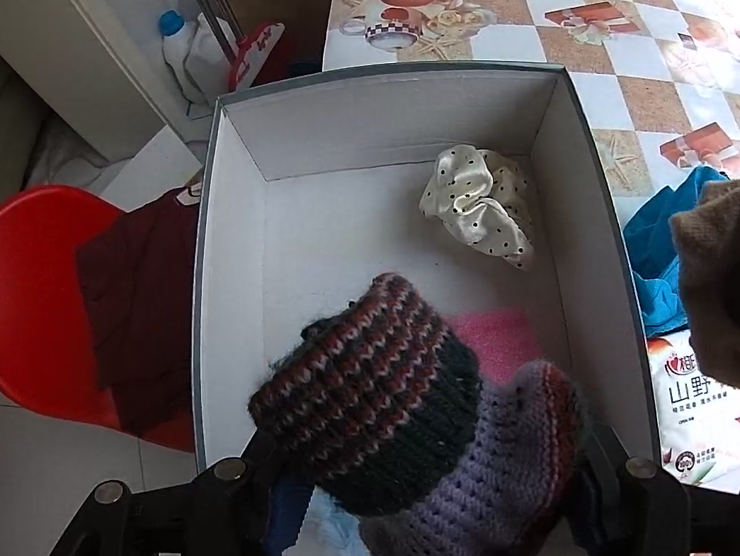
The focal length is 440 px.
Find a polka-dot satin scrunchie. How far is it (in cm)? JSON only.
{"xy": [478, 188], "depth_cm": 24.5}
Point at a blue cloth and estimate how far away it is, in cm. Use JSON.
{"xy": [647, 236], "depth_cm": 25.1}
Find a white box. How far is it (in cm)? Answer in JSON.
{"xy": [321, 166], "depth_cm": 29.8}
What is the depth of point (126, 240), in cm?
51.0
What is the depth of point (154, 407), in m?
0.487
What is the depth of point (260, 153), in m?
0.270
